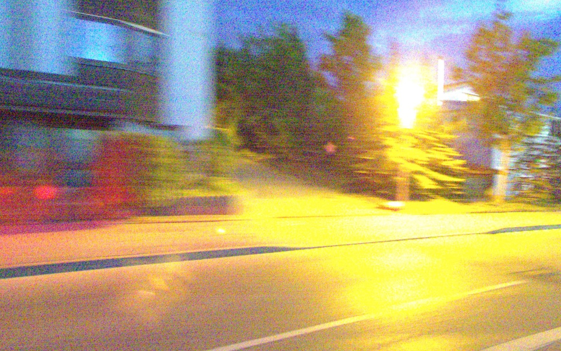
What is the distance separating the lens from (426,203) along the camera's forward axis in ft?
48.4

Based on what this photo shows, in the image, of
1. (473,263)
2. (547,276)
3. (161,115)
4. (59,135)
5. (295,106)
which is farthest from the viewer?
(295,106)

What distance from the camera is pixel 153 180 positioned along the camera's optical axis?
921 centimetres

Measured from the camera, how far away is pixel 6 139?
1038 centimetres

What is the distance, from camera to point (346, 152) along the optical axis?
61.1 feet

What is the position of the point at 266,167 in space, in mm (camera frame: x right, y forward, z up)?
(-794, 23094, 469)

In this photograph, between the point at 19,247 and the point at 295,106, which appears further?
the point at 295,106

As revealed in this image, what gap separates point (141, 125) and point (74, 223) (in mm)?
3829

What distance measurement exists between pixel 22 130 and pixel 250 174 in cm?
1082

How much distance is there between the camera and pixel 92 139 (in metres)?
11.3

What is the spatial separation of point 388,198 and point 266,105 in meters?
12.1

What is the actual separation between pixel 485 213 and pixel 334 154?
8.45m

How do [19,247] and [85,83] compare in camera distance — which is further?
[85,83]

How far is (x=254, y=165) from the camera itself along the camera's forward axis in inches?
931

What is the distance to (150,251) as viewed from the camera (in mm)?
6924

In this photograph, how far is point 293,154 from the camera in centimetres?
2222

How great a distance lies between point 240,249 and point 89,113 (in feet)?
17.4

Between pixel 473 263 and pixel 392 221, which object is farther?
pixel 392 221

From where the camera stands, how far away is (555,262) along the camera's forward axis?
7.55m

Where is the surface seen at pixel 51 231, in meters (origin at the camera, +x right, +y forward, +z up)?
(-4.60, 8.08, -1.10)

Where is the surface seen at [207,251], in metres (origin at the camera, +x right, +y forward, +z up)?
(-1.32, 7.16, -1.32)

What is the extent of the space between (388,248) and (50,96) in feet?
28.1

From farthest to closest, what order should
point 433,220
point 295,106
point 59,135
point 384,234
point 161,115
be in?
point 295,106, point 433,220, point 161,115, point 59,135, point 384,234
